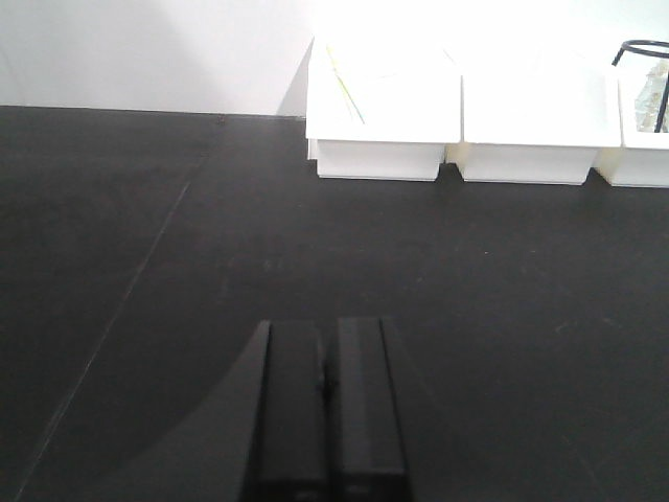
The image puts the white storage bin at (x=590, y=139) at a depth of 20.3 in.
